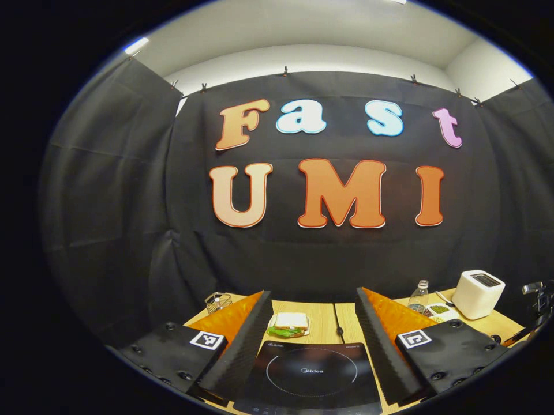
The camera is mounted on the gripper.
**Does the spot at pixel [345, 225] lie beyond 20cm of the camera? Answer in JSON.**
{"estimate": true}

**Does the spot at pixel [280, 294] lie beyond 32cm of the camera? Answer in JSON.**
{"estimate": true}

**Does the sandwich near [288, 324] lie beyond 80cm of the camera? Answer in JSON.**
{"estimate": false}

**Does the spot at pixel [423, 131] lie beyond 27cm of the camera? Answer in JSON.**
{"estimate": true}

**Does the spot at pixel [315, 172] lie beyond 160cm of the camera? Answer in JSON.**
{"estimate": false}

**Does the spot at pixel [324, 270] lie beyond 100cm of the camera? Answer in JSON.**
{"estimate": false}

